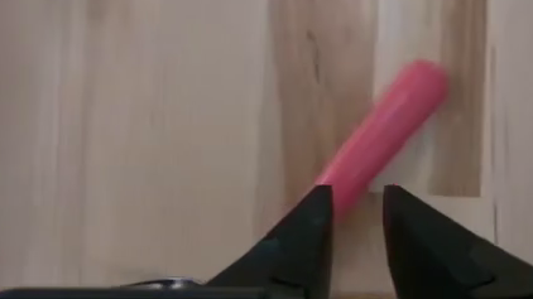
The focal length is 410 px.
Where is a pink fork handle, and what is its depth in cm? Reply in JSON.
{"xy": [379, 139], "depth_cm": 14.9}
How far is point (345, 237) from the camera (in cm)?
15.5
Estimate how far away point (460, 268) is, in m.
0.063
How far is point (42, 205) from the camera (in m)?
0.153
